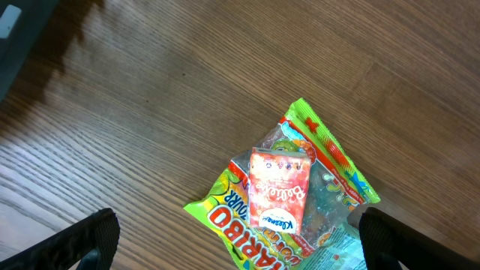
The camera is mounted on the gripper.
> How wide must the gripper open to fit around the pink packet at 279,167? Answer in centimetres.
5.0 cm
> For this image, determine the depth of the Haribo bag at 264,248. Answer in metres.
0.249 m
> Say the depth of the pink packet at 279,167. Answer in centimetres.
20.7 cm
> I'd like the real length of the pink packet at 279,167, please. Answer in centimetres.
7.2 cm
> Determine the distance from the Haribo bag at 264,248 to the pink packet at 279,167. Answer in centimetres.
9.8 cm
